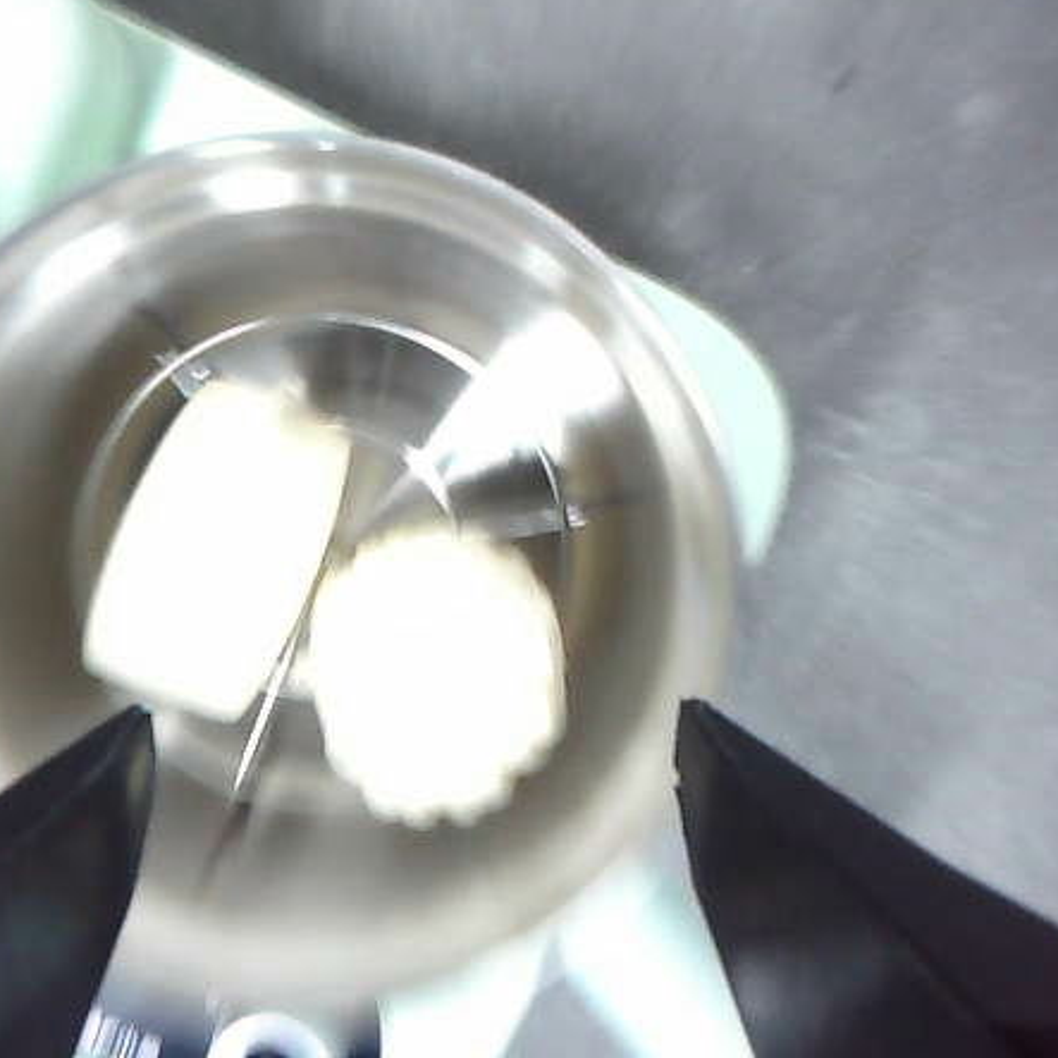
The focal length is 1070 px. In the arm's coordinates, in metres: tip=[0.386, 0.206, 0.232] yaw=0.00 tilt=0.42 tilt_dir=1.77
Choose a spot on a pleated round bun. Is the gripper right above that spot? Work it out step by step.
Pleated round bun: pixel (440, 672)
Spot straight below the gripper: (452, 655)
Error right in the picture ≈ -0.003 m
Error up in the picture ≈ -0.003 m
Picture right, in the arm's axes = (cos(yaw), sin(yaw)) = (cos(0.00), sin(0.00)) = (1.000, 0.000)
Picture up, in the arm's axes = (-sin(yaw), cos(yaw)) = (0.000, 1.000)
Move = error right × picture right + error up × picture up = -0.003 × (1.000, 0.000) + (-0.003) × (0.000, 1.000) = (-0.003, -0.003) m
Target = tip + move = (0.386, 0.206) + (-0.003, -0.003) = (0.383, 0.203) m
Distance to move = √((-0.003)² + (-0.003)²) = 0.004 m
Lined up (within 0.02 m)? 0.004 < 0.02, so yes
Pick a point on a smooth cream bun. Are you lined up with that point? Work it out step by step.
Smooth cream bun: pixel (218, 543)
Spot straight below the gripper: (452, 655)
Error right in the picture ≈ -0.043 m
Error up in the picture ≈ 0.021 m
Picture right, in the arm's axes = (cos(yaw), sin(yaw)) = (cos(0.00), sin(0.00)) = (1.000, 0.000)
Picture up, in the arm's axes = (-sin(yaw), cos(yaw)) = (0.000, 1.000)
Move = error right × picture right + error up × picture up = -0.043 × (1.000, 0.000) + 0.021 × (0.000, 1.000) = (-0.043, 0.021) m
Target = tip + move = (0.386, 0.206) + (-0.043, 0.021) = (0.343, 0.227) m
Distance to move = √((-0.043)² + 0.021²) = 0.048 m
Lined up (within 0.02 m)? 0.048 ≥ 0.02, so no
